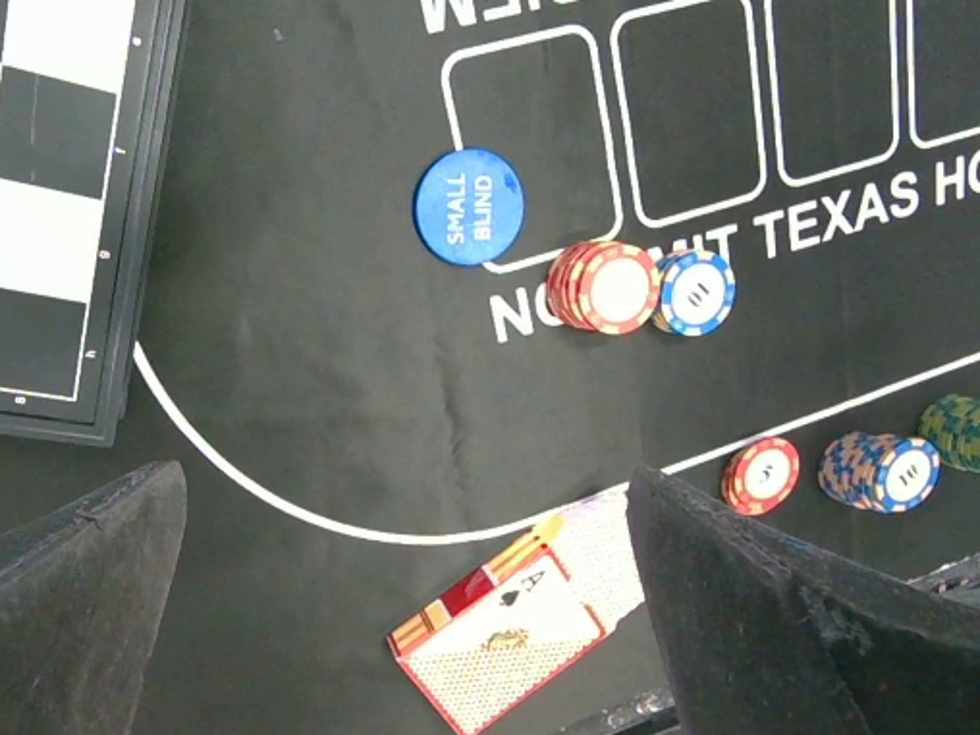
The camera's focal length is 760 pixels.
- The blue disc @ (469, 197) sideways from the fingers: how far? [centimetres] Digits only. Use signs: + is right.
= 2.5
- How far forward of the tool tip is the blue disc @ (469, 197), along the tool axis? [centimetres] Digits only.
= 18.9
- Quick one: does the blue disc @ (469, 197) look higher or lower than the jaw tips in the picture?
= higher
